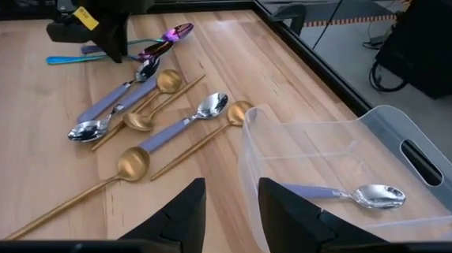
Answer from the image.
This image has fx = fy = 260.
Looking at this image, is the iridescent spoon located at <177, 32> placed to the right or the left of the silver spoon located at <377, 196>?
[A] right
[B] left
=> B
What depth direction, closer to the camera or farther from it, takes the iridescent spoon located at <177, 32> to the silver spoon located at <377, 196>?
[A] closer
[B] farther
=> A
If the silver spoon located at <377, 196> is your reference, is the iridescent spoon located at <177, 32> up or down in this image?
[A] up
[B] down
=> A
